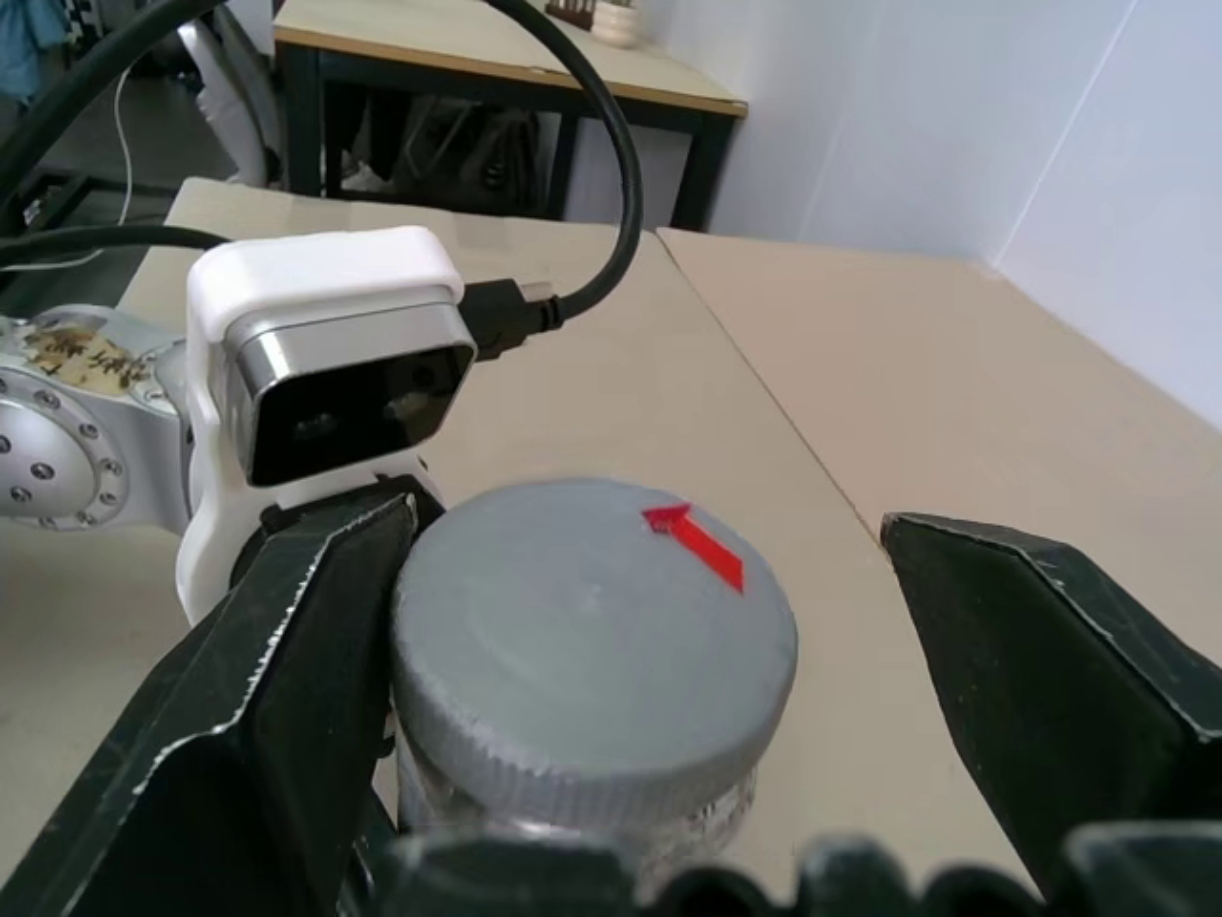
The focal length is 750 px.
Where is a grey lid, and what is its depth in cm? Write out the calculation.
Location: (587, 679)
Opposite edges: (394, 653), (797, 653)
Size in pixels = 797 - 394 = 403 px
Physical size ≈ 4.3 cm
Depth = focal length · physical size / size in pixels = 750 · 4.3 / 403 = 8.0 cm
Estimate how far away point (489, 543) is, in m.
0.089
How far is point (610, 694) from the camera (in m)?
0.073
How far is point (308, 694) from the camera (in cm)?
6.4
